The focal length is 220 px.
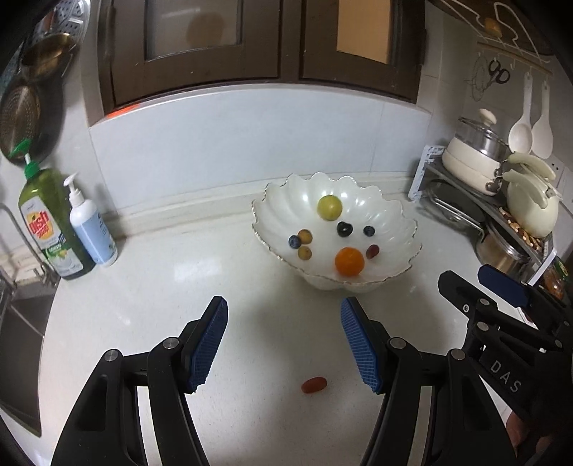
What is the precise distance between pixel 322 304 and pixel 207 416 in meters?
0.217

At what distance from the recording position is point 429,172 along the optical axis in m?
0.465

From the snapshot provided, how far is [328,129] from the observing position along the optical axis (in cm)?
39.6

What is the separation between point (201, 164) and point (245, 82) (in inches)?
7.25

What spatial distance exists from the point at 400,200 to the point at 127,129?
0.648 metres

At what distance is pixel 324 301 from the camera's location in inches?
12.16

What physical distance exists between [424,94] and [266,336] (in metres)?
0.684

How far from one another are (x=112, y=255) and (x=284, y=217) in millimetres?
348

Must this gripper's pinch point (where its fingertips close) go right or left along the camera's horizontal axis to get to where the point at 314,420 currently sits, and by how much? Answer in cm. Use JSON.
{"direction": "right", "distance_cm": 3.5}

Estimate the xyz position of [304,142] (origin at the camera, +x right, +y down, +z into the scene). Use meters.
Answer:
(0.041, -0.199, 0.403)

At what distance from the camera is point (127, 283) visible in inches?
12.10

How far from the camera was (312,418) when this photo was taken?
0.619 ft

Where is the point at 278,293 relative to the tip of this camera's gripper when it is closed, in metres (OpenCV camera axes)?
(-0.009, 0.038, 0.186)

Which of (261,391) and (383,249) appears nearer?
(261,391)

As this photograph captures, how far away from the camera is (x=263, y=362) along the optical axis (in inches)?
9.45

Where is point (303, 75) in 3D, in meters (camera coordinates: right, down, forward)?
(0.040, -0.344, 0.357)

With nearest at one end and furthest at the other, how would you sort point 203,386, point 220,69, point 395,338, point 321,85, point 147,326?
point 395,338 → point 203,386 → point 147,326 → point 220,69 → point 321,85

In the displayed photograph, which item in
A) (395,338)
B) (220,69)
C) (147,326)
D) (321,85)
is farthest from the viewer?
(321,85)

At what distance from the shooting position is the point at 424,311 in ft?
0.950

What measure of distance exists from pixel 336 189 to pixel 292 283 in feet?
0.753

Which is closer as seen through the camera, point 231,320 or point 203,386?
point 203,386

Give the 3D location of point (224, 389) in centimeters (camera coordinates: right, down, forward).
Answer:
(-7.0, 17.1, 21.0)

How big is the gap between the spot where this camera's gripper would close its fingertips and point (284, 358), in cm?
15.6

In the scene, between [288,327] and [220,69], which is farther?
[220,69]

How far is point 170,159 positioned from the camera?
34.3cm

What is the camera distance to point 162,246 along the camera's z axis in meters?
0.375

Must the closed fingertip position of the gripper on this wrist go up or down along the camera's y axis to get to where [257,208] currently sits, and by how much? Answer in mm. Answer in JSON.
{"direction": "up", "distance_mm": 92}
